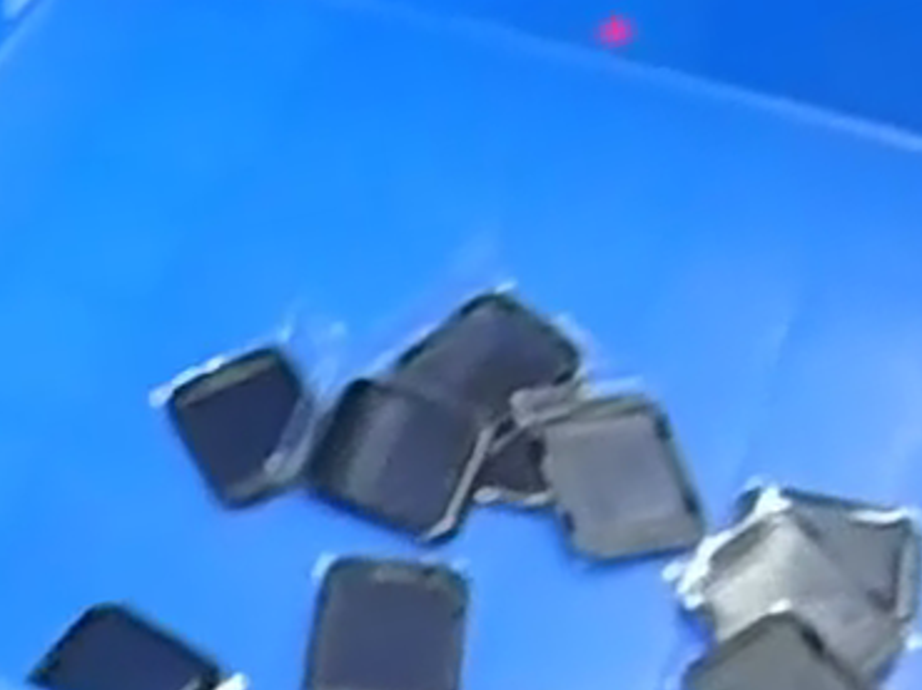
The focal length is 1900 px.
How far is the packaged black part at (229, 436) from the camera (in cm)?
45.5
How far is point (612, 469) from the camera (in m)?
0.432
